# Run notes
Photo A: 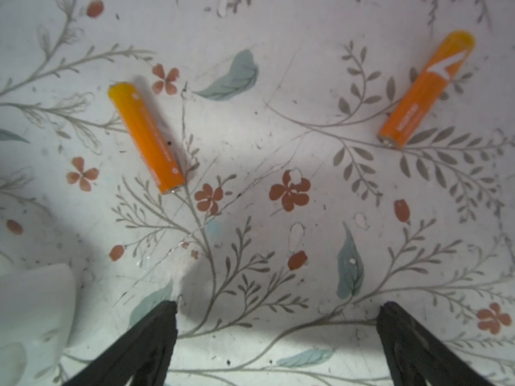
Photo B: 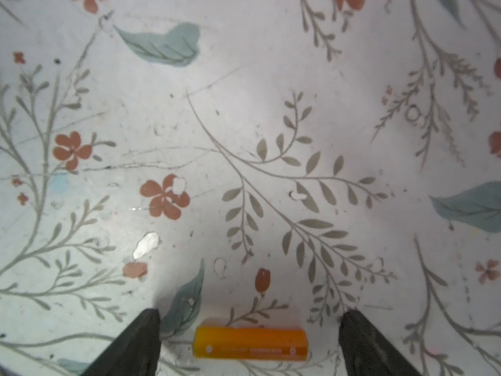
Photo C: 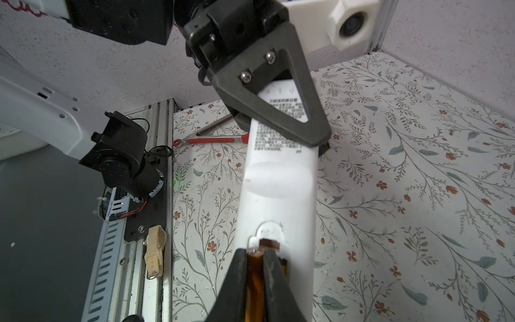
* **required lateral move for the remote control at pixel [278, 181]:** right
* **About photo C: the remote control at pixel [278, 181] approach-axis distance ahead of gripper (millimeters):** 30
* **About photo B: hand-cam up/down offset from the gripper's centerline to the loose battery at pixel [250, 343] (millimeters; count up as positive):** -7
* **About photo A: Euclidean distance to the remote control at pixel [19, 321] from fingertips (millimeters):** 94
